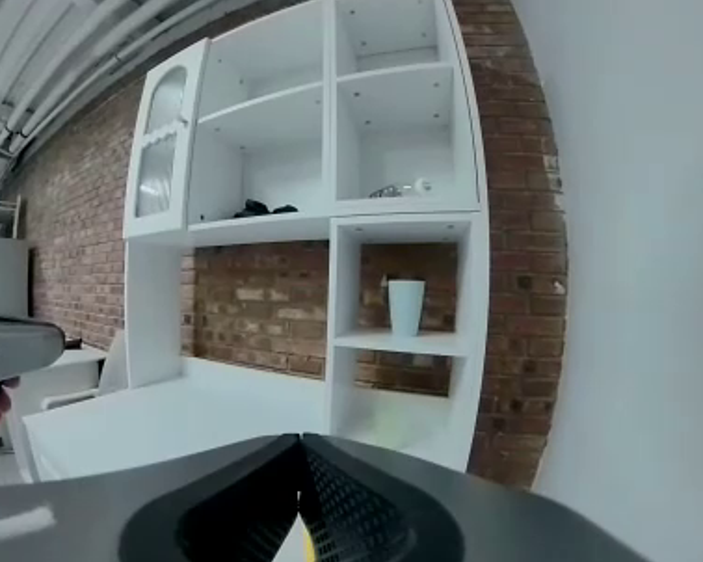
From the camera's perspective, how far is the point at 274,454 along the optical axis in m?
0.082

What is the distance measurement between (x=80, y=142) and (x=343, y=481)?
2.561 meters

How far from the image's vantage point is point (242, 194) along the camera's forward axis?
35.68 inches

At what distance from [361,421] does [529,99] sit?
3.597ft

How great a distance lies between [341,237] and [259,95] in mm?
744

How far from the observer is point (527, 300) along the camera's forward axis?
76.4cm

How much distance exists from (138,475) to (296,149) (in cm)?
94.8

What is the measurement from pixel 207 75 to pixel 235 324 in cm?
86.4

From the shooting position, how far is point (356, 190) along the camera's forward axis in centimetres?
71.7

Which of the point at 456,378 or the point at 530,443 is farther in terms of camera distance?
the point at 530,443

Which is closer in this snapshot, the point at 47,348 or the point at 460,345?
the point at 47,348

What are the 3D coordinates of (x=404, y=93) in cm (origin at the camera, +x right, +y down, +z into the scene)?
(13.7, -44.8, 62.2)

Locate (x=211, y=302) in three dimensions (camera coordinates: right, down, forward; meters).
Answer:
(-0.551, 0.080, 1.016)

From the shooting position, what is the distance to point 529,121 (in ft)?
2.530

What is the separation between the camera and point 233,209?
0.862m

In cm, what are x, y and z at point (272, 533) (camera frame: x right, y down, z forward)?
(-2.6, 9.1, 7.6)

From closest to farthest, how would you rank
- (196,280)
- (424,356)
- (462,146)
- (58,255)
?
1. (462,146)
2. (424,356)
3. (196,280)
4. (58,255)

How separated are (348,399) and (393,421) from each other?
0.445 ft

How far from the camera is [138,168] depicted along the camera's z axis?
0.722 m

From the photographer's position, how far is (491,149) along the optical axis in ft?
2.619

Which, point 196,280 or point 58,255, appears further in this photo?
point 58,255

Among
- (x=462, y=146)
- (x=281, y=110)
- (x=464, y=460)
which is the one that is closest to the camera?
(x=464, y=460)

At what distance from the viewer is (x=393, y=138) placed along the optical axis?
2.588 ft
